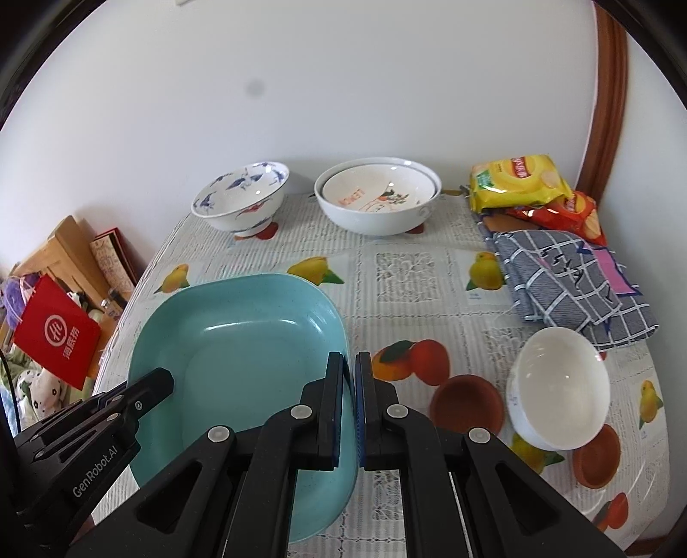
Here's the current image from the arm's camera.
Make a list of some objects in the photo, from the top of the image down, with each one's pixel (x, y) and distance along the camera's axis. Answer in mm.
yellow chip bag: [534, 180]; 320 mm
white bowl: [381, 196]; 448 mm
white bowl: [244, 201]; 472 mm
brown clay saucer: [462, 403]; 214 mm

